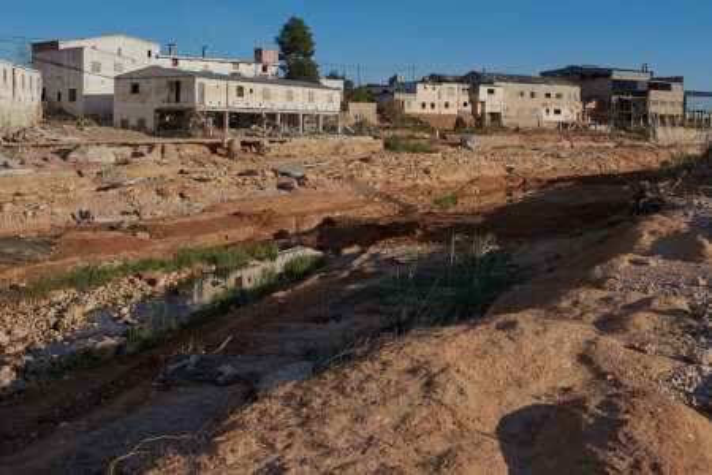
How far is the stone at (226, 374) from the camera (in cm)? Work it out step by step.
Edge pixels: (215, 372), (238, 372)
Real span ≈ 26.8 cm
Span in the image = 238 - 215 = 23 px
Focal length ≈ 740 px
Distance from the camera = focal length · real span / span in the image = 740 · 26.8 / 23 = 862.3 cm
